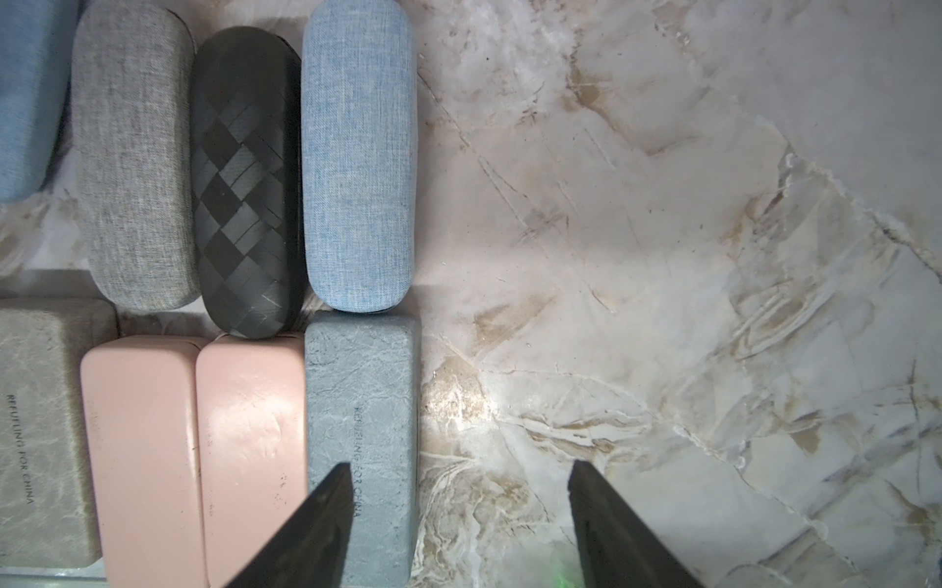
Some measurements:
Input: Give the up/down error between the gripper's forward axis and the black case at x=244, y=178, measured in the wrist camera view. Answer in centimetres. No need to be exact. Format: JSON Use signs: + is down.
Output: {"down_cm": -6}
Input: Tell me how far the end effector's fingertips are from the blue-grey box case at x=362, y=407. Answer in centimetres. No need to be exact. Format: JSON
Output: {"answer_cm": 12}
Input: Compared with the jaws, is the black case at x=244, y=178 on the left or the right? Format: JSON
Output: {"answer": "left"}
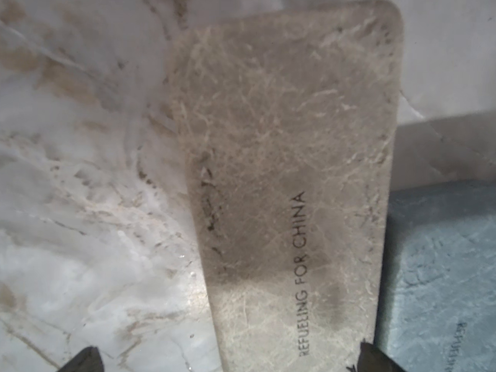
Input: Give the up/down error between the gripper's forward axis and the blue case at x=462, y=291, measured in the wrist camera view. Answer in centimetres. No need to be exact. Format: JSON Use signs: + is down.
Output: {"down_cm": -2}
Input: Compared with the jaws, is the blue case at x=462, y=291 on the left or the right? Format: JSON
Output: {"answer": "right"}
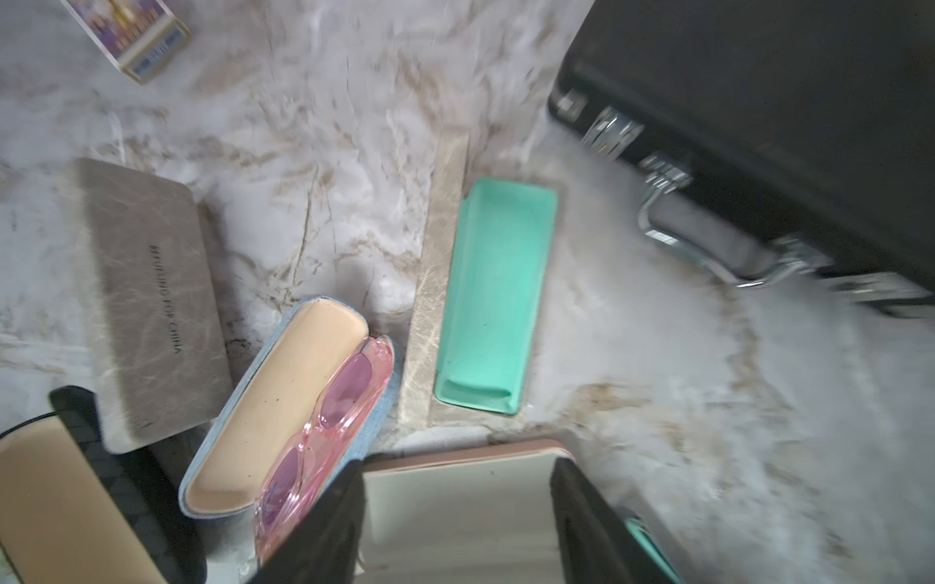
Input: Give the up/down error between the gripper's forward axis and the grey lid at x=435, y=283, measured in the wrist camera view. Answer in centimetres. No need to be exact. Format: JSON Use signs: + is down.
Output: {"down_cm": -1}
Input: Compared with the jaws, is the black box at x=759, y=100 on the left or the right? Format: JSON
Output: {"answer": "right"}
